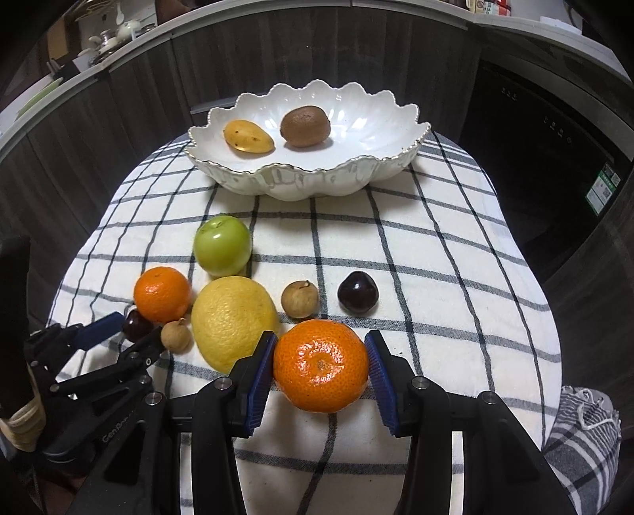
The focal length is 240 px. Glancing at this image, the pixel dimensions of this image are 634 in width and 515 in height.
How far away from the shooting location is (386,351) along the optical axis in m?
0.10

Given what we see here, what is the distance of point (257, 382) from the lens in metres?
0.08

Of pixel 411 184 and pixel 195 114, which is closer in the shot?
pixel 411 184

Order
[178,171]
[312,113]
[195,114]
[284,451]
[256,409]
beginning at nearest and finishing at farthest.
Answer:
[256,409]
[284,451]
[312,113]
[178,171]
[195,114]

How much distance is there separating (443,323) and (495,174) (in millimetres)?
601

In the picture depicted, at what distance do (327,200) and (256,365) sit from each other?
0.644 ft

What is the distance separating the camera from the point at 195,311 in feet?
0.41

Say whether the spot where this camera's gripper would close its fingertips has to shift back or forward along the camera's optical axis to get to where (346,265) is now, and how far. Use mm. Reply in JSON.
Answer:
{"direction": "forward", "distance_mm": 71}

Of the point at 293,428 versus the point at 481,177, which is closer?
the point at 293,428

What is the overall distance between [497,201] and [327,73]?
661mm

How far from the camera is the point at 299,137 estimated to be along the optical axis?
0.888 ft

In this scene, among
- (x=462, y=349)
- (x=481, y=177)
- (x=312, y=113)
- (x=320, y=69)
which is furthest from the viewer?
(x=320, y=69)

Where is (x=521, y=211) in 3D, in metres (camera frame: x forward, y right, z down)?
(0.414, 0.469, -0.144)

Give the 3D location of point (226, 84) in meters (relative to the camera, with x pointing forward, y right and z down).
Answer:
(0.604, -0.322, -0.645)

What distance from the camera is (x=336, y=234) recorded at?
8.65 inches

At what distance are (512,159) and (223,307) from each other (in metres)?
0.67

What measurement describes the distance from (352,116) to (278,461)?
41.3cm

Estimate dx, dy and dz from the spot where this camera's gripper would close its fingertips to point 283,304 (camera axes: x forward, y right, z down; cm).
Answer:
(3.7, -2.7, -1.5)

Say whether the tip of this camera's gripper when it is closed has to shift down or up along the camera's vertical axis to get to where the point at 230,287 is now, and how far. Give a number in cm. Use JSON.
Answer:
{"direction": "up", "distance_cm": 2.8}

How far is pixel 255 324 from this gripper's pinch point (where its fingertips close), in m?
0.04

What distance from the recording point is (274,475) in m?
0.11

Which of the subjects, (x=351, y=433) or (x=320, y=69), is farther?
(x=320, y=69)

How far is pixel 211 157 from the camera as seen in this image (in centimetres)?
25.0

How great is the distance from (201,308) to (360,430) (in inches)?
4.76

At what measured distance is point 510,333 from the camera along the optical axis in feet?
0.51

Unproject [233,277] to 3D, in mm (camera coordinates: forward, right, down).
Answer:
(141, -52, 3)

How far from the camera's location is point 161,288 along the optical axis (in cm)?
14.8
